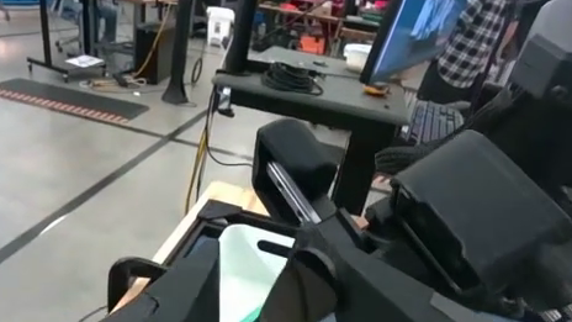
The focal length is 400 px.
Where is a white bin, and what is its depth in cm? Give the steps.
Position in the image: (218, 15)
Opposite edges: (221, 8), (221, 45)
Size in the image = 45 - 8 = 37 px
Real size: about 43.2 cm
Distance = focal length * real size / size in the image = 400 * 43.2 / 37 = 467.0 cm
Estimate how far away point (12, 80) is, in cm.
354.8
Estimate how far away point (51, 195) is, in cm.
212.1
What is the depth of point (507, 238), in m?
0.120
